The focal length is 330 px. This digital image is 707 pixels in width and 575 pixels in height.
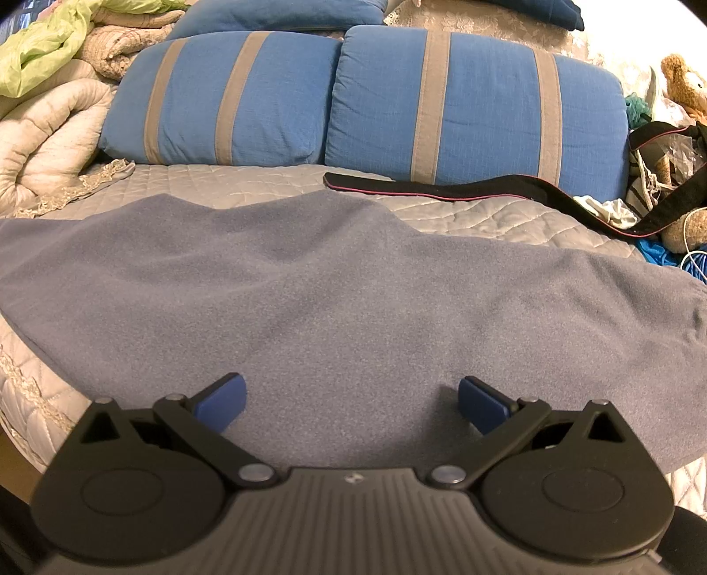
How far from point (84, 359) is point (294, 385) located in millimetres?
119

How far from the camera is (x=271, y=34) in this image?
51.7 centimetres

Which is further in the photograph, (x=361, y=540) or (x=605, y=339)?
(x=605, y=339)

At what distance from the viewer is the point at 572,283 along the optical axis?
0.202 meters

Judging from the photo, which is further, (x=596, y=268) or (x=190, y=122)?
(x=190, y=122)

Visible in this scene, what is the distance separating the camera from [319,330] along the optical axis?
6.94 inches

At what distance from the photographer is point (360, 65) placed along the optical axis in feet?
1.609

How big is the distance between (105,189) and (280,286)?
580 mm

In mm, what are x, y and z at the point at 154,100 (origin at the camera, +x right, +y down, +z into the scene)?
(-445, -450, 542)

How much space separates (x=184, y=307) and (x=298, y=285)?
0.236 ft

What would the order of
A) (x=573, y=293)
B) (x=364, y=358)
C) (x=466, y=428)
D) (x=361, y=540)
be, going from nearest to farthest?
(x=361, y=540), (x=466, y=428), (x=364, y=358), (x=573, y=293)

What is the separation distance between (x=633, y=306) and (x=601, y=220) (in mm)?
301

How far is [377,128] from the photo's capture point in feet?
1.685

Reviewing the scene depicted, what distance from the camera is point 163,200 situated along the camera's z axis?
23.7cm

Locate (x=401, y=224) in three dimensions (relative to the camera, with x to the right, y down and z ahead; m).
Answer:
(0.041, -0.062, 0.264)

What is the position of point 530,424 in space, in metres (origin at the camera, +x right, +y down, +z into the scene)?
(0.046, 0.032, 0.071)

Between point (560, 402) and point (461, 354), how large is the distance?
61 millimetres

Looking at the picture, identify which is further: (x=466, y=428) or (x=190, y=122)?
(x=190, y=122)

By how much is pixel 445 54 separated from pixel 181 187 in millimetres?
520

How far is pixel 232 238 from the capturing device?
229 mm

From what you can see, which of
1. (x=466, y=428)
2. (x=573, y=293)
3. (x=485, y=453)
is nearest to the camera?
(x=485, y=453)

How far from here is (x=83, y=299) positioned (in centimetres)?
16.1

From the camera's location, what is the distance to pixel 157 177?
552 mm
